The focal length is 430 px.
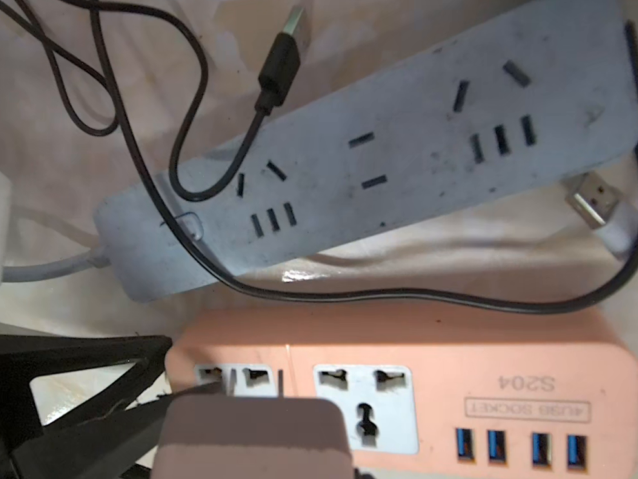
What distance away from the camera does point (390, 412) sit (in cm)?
15.8

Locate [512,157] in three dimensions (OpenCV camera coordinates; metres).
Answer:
(0.052, -0.021, 0.135)

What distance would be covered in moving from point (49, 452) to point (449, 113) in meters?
0.147

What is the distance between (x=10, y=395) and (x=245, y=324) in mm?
93

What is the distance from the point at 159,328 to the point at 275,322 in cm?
7.0

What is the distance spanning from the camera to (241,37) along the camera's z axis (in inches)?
6.44

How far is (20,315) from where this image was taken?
0.729ft

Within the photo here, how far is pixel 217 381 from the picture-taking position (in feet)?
0.560

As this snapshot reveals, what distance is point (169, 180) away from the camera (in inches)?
6.10

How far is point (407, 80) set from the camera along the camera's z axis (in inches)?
5.27

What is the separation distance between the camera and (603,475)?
0.152 metres

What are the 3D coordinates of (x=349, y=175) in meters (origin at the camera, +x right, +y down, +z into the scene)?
(0.008, -0.019, 0.143)

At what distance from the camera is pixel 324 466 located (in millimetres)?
83

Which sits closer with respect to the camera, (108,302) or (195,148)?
(195,148)

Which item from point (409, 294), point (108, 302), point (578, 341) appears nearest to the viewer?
point (578, 341)

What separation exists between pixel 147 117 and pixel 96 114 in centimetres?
2.6

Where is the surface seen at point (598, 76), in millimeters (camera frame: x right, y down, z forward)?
(69, -38, 127)

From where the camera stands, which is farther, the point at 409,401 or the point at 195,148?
the point at 195,148

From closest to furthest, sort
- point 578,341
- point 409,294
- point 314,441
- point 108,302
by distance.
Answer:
point 314,441 → point 578,341 → point 409,294 → point 108,302

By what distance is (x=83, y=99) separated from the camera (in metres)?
0.181

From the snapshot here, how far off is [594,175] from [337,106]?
0.085 metres

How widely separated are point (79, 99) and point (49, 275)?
78mm

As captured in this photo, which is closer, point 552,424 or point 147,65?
point 552,424
